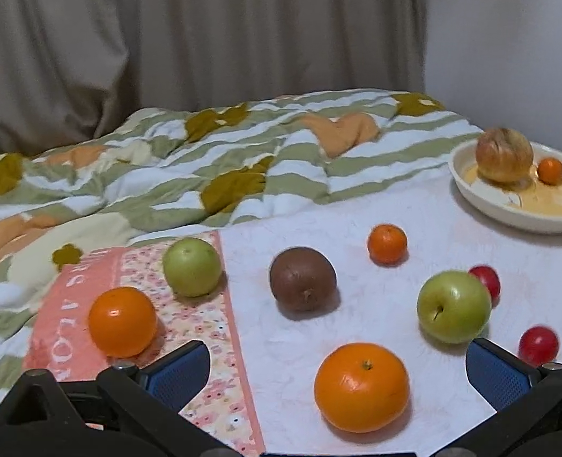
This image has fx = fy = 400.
In this photo, of the spot at <263, 126> and the spot at <341, 46>, the more distant one is the spot at <341, 46>.
Looking through the camera, the spot at <189, 448> is about 6cm away.
From the lens, the spot at <152, 312> is about 30cm away.
The straight-line distance between the spot at <152, 312> and the spot at <341, 46> is 146cm.
Taking depth into account, the spot at <263, 126> and the spot at <214, 361> are 95cm apart.
